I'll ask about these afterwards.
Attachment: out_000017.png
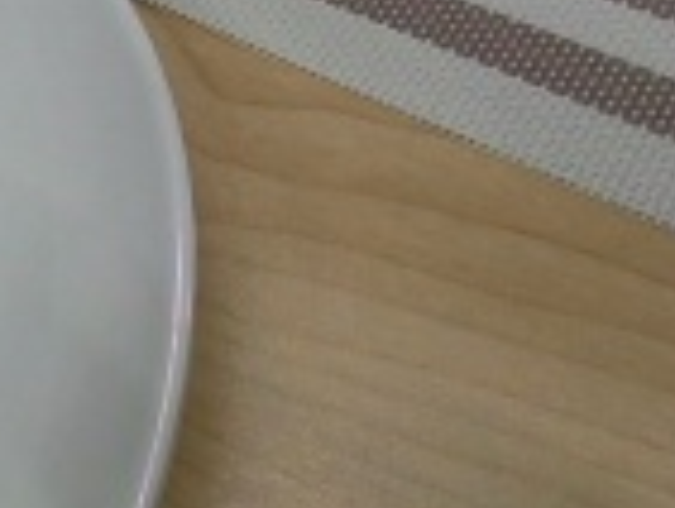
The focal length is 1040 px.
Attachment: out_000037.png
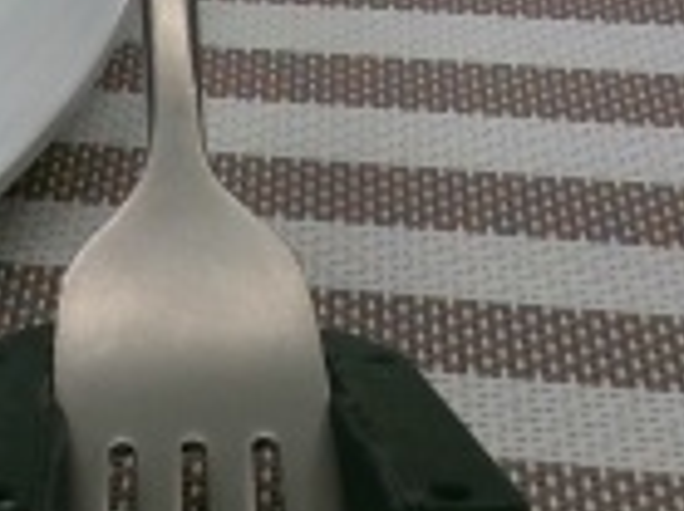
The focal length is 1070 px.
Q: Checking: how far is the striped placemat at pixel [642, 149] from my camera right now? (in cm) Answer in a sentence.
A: Seen from the camera, the striped placemat at pixel [642, 149] lies at a depth of 16 centimetres.
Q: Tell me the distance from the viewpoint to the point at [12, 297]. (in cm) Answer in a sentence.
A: The distance between the lens and the point at [12, 297] is 13 centimetres.
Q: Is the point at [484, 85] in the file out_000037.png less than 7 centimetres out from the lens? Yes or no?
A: no
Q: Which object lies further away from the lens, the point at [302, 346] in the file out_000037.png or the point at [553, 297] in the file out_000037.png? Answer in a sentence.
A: As for the point at [302, 346] in the file out_000037.png and the point at [553, 297] in the file out_000037.png, the farther away is the point at [553, 297] in the file out_000037.png.
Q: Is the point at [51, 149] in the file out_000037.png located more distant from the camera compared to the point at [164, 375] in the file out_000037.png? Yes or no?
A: yes
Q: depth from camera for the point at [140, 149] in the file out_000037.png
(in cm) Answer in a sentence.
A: From the lens, the point at [140, 149] in the file out_000037.png is about 15 centimetres away.
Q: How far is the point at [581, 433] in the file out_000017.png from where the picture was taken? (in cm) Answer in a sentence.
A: The point at [581, 433] in the file out_000017.png appears at a camera distance of 14 centimetres.
